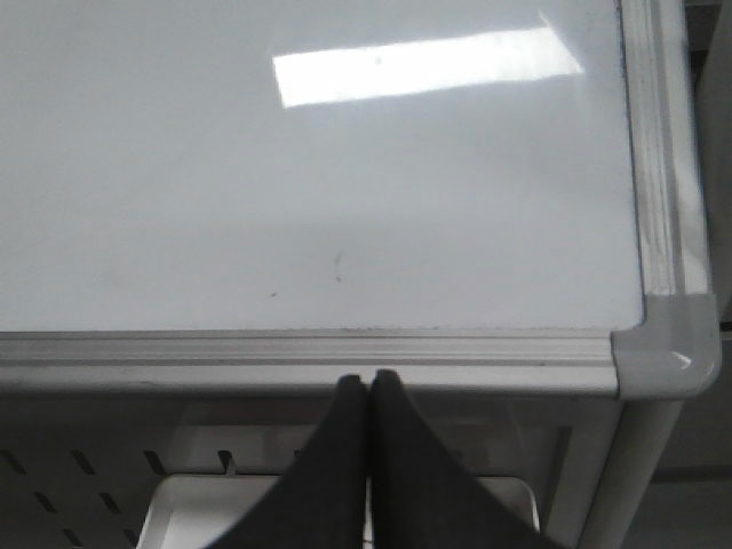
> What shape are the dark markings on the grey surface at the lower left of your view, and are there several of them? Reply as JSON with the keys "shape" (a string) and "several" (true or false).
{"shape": "short slanted slots", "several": true}
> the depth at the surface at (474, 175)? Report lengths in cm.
19.1 cm
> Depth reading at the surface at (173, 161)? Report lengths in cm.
20.0 cm
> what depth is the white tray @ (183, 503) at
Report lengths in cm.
30.1 cm
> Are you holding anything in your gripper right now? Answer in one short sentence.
No, I don't see anything held in my gripper.
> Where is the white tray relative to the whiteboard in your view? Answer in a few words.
Below the whiteboard
